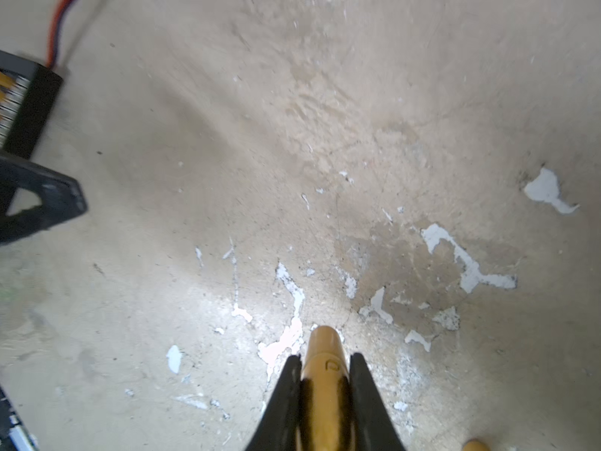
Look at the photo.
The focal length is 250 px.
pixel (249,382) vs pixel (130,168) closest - Pixel (249,382)
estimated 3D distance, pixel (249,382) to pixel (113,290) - 12.8 centimeters
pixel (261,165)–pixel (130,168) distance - 11.3 centimeters
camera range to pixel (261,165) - 19.4 centimeters
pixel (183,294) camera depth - 19.7 centimeters
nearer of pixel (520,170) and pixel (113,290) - Pixel (520,170)
